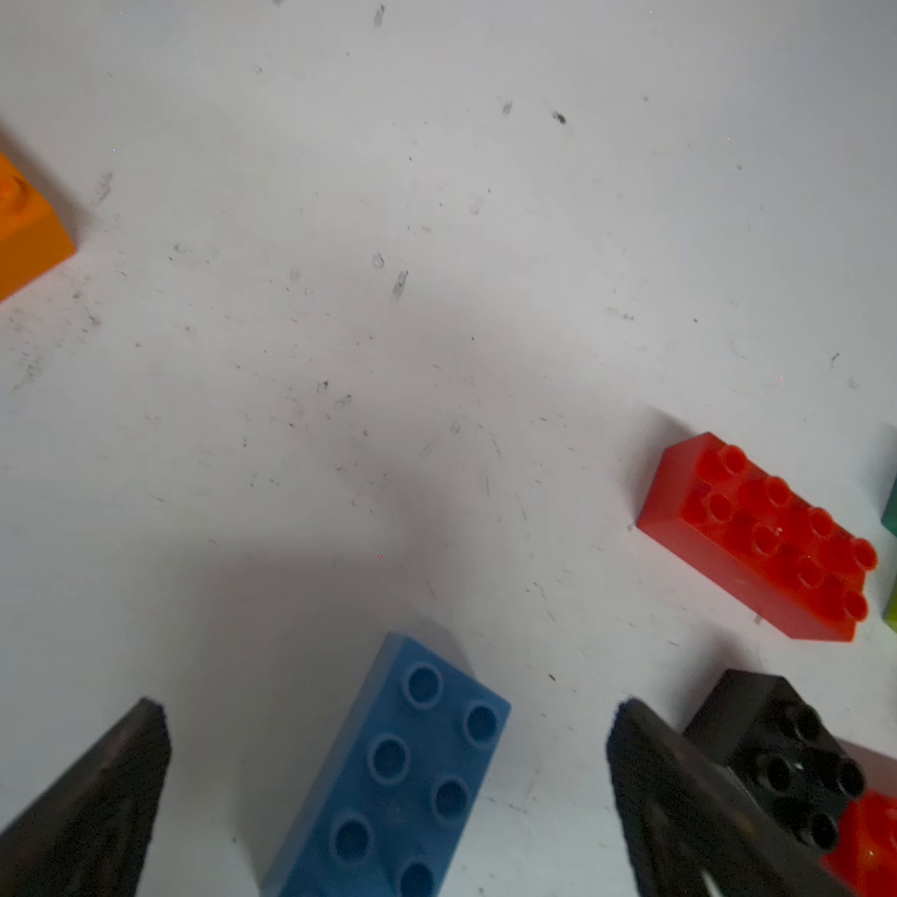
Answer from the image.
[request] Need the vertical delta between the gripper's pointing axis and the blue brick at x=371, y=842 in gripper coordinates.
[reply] Nudge it 3.0 cm down.
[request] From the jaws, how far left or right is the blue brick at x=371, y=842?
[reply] Just about 0.3 cm to the left.
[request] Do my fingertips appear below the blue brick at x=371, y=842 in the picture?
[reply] No.
